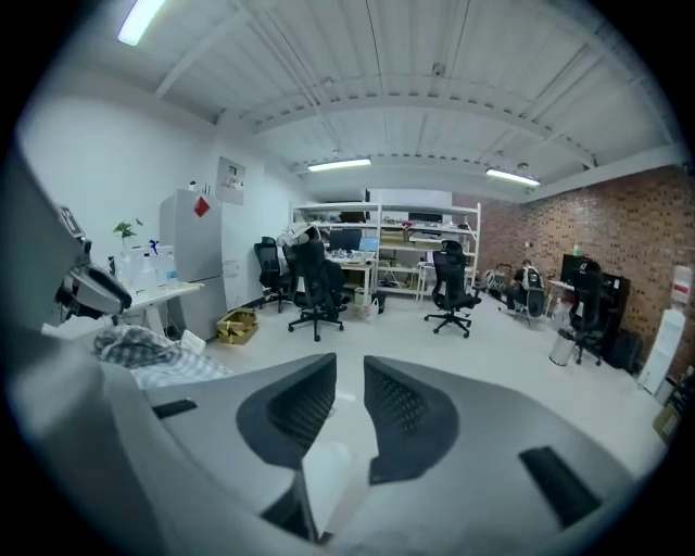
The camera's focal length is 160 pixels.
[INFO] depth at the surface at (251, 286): 2.3 metres
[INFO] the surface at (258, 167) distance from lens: 2.1 metres
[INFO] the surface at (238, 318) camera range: 1.7 metres
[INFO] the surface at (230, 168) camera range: 1.6 metres
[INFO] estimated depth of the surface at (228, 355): 1.2 metres
